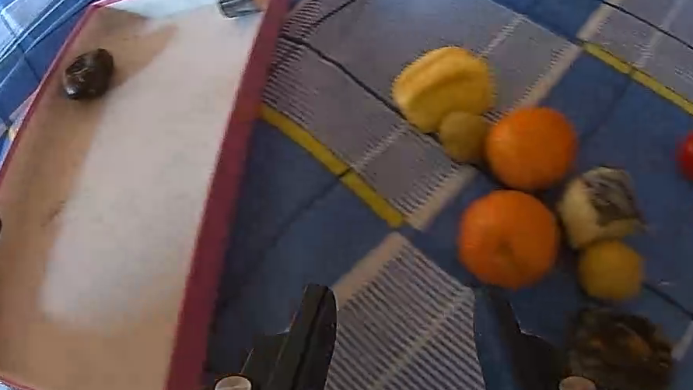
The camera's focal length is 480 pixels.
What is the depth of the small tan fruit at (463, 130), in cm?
22.5
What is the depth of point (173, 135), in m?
0.265
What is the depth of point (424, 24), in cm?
29.0
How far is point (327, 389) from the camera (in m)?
0.179
